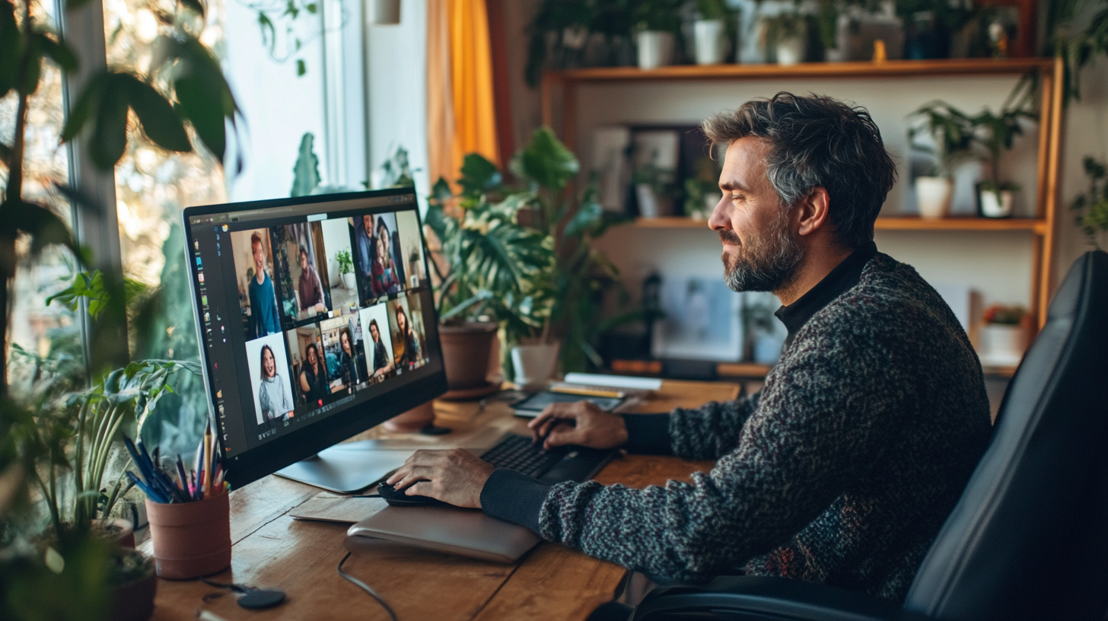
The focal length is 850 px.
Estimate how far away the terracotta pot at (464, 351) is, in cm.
181.2
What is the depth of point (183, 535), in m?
0.951
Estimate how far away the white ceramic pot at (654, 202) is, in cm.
334.7
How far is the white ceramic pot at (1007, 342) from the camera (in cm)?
307.2
